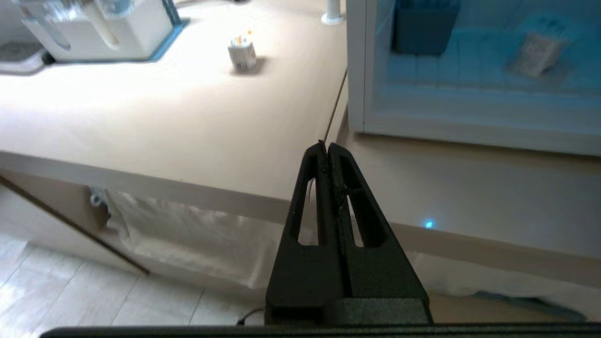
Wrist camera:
larger camera distance the fridge near 357,71 or the cup near 242,52 = the cup
shallower of pixel 251,300 and pixel 463,32 = pixel 463,32
less depth (pixel 411,43 vs pixel 435,275) = pixel 411,43
z offset pixel 340,69 from pixel 420,47 = 0.111 m
3D distance between the fridge near 357,71 and the cup near 242,52 = 0.302 m
